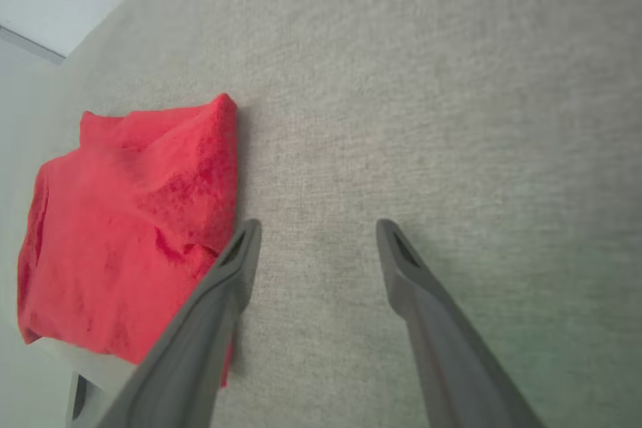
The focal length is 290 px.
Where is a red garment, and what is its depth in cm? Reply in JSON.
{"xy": [132, 213], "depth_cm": 15.6}
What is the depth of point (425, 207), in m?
0.109
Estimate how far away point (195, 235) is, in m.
0.142
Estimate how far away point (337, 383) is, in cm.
12.1
